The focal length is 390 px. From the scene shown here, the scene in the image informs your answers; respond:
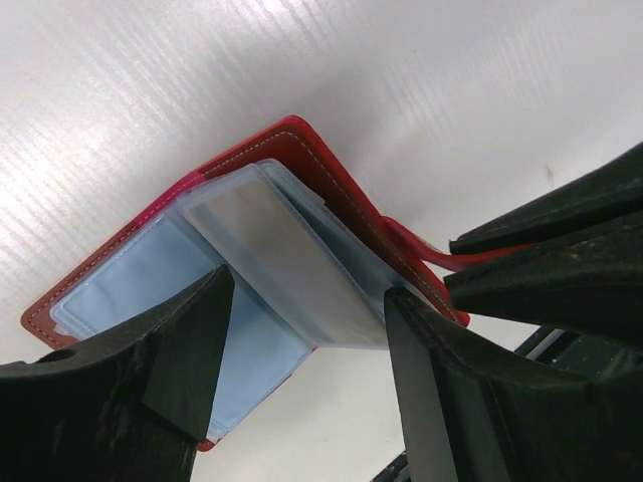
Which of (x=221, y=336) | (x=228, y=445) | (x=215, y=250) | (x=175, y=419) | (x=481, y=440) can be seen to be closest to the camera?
(x=481, y=440)

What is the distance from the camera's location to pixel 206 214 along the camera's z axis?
0.486ft

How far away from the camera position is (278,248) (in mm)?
142

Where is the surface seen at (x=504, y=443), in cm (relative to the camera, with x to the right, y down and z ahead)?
(2.6, 2.9, 5.6)

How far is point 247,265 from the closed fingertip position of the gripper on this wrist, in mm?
29

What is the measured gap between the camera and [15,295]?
0.495 ft

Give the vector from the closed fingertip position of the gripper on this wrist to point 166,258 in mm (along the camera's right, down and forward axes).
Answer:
(-57, -14, 8)

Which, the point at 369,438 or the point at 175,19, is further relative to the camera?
the point at 369,438

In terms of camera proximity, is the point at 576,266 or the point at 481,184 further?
the point at 481,184

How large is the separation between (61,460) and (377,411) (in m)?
0.192

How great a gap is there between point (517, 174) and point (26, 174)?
0.225 metres

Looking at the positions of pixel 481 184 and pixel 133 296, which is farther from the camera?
pixel 481 184

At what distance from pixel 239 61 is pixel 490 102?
0.123 m

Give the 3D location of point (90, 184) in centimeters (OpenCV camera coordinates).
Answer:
(-8.9, -2.4, 14.9)

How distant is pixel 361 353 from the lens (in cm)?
21.0

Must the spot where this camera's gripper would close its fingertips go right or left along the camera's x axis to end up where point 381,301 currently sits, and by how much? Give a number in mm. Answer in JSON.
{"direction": "right", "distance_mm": 27}

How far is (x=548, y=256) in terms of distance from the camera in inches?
2.76

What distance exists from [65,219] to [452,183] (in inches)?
6.84

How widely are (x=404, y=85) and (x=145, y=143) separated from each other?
114 millimetres

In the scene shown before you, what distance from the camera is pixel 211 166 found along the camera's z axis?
0.155 metres

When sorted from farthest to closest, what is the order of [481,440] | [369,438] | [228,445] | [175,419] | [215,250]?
1. [369,438]
2. [228,445]
3. [215,250]
4. [175,419]
5. [481,440]

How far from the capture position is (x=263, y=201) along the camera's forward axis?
0.129 meters

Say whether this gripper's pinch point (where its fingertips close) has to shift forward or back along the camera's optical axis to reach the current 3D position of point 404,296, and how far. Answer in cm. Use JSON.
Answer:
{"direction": "back", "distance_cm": 2.5}

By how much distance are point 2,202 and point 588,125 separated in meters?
0.281

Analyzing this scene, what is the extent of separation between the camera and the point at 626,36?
8.25 inches

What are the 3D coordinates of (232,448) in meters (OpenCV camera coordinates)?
(-0.047, 0.104, 0.201)

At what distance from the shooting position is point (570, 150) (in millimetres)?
219
